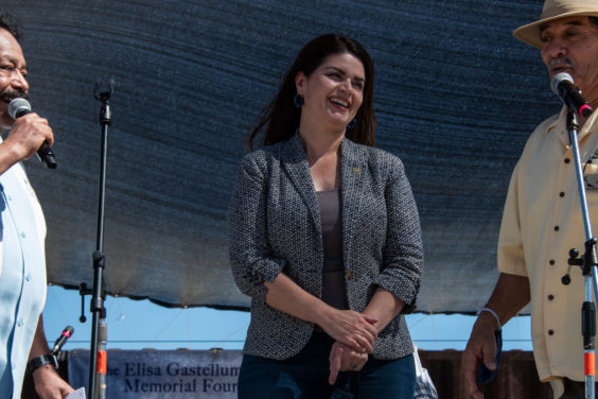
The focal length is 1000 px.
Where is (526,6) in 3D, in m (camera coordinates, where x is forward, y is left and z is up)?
(4.41, -1.01, 0.85)

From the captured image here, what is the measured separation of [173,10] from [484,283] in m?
2.33

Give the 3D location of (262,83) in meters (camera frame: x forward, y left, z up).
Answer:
(4.74, 0.17, 0.55)

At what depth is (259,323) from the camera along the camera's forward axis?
105 inches

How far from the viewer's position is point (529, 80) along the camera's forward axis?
15.1 feet

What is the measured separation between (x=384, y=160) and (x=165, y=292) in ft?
9.82

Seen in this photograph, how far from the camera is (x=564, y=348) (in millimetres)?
2605

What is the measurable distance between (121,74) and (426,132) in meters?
1.47

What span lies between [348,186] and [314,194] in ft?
0.33

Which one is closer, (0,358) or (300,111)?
(0,358)

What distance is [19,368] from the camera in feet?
8.02

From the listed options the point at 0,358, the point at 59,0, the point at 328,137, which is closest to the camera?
the point at 0,358

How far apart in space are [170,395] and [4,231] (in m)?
2.72

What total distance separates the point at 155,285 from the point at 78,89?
1.34 m

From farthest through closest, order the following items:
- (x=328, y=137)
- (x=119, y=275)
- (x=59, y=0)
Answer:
(x=119, y=275)
(x=59, y=0)
(x=328, y=137)

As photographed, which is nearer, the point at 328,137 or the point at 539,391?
the point at 328,137

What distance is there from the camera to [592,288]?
8.00 feet

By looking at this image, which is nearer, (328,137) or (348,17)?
(328,137)

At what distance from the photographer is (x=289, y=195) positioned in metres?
2.73

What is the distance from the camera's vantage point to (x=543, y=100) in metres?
4.68

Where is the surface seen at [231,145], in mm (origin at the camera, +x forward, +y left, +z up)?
(4963, 330, 263)

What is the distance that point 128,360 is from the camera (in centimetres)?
512

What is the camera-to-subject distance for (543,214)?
9.20 ft
